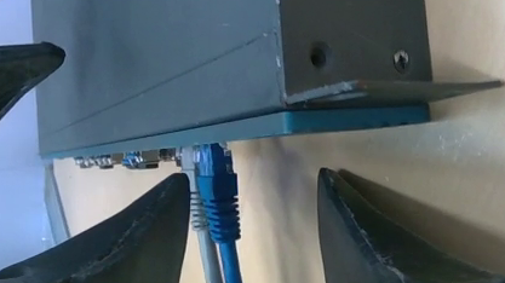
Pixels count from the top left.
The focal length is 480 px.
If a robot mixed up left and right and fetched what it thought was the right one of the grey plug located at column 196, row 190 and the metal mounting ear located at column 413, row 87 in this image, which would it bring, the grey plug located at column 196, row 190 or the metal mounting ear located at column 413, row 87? the grey plug
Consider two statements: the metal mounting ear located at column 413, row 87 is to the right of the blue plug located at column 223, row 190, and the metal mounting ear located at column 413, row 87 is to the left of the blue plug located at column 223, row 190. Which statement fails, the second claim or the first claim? the second claim
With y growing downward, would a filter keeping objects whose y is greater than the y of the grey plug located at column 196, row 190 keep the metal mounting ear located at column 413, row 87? no
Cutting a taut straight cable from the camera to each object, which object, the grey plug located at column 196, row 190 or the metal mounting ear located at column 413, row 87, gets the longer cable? the grey plug
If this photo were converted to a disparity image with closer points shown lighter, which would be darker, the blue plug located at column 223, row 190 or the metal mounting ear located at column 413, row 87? the blue plug
